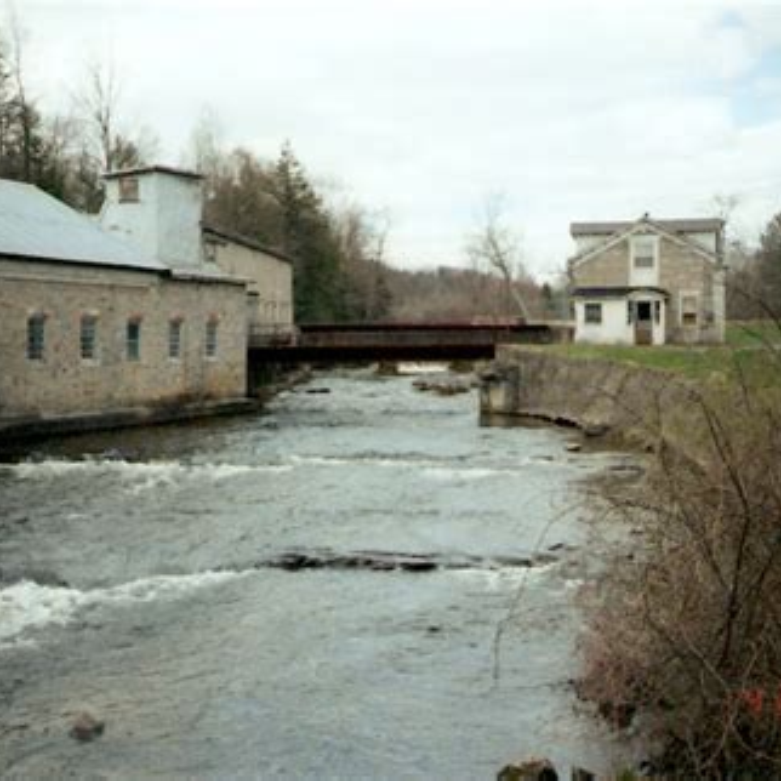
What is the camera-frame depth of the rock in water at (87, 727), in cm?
794.5
